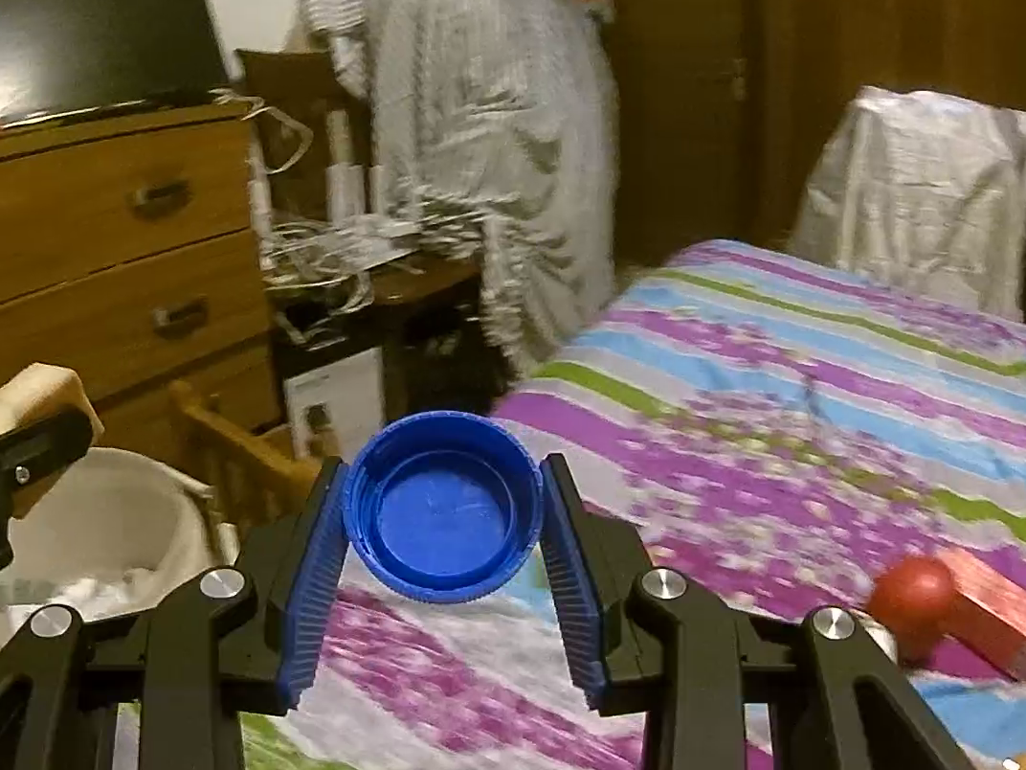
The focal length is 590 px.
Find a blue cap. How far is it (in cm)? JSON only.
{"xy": [444, 502], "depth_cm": 11.2}
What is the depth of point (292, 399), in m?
1.100
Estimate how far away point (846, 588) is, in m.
0.330
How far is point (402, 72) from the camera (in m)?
1.393
